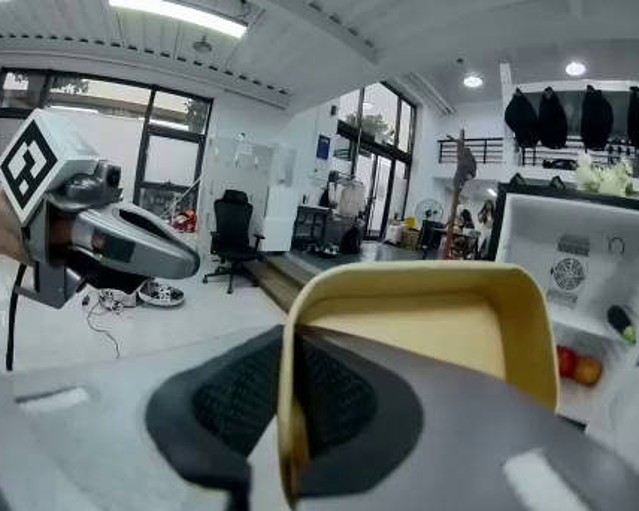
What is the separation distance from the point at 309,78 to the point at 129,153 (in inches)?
113.61

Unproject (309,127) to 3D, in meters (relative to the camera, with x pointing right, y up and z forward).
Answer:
(-0.141, 2.337, 3.722)

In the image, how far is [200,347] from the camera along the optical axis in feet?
0.262

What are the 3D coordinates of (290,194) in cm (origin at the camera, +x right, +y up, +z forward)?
(-45.5, 95.3, 345.6)

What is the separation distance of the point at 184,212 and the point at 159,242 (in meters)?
3.502

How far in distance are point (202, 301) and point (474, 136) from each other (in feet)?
25.335

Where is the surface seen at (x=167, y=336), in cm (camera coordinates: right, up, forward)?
(-115.4, -68.4, 153.6)

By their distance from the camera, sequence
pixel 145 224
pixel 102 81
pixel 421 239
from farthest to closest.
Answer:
pixel 421 239, pixel 102 81, pixel 145 224

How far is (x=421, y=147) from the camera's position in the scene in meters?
5.676

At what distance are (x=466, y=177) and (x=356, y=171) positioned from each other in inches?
155.31

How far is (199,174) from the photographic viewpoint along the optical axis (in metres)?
3.086

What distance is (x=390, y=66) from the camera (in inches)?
71.12

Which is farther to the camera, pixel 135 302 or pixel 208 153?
pixel 208 153

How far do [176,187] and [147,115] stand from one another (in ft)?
3.947

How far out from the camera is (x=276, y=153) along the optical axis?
3337 mm

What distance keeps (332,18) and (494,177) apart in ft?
20.569

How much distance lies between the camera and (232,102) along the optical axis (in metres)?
2.829

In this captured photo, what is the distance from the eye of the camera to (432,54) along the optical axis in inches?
59.51

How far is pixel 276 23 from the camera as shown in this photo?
58.59 inches

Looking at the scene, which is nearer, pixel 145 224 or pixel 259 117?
pixel 145 224

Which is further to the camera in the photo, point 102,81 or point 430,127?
point 430,127

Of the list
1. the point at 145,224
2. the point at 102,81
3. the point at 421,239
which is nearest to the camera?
the point at 145,224

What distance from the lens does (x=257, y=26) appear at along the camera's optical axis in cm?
152.5
